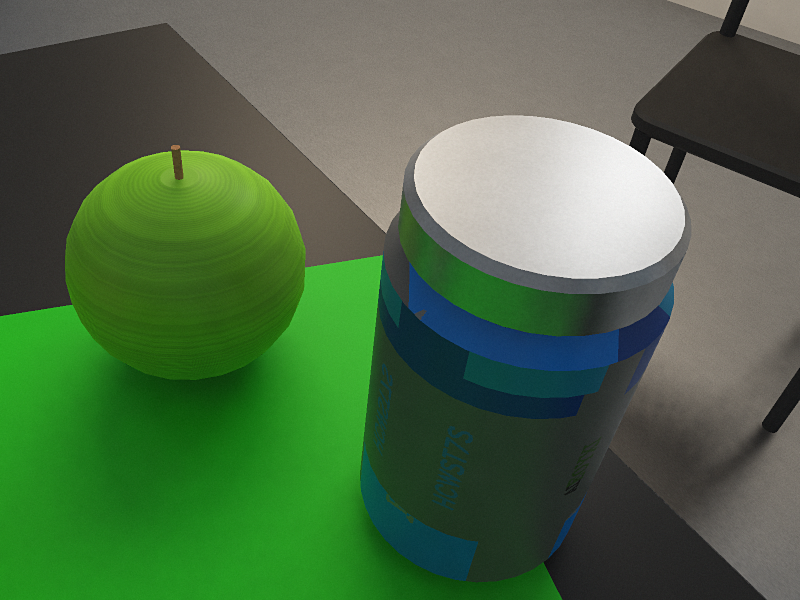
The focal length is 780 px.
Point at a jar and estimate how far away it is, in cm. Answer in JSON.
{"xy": [511, 336], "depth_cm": 15.0}
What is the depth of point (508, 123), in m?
0.17
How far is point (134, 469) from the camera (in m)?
0.23
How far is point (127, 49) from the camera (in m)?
0.41
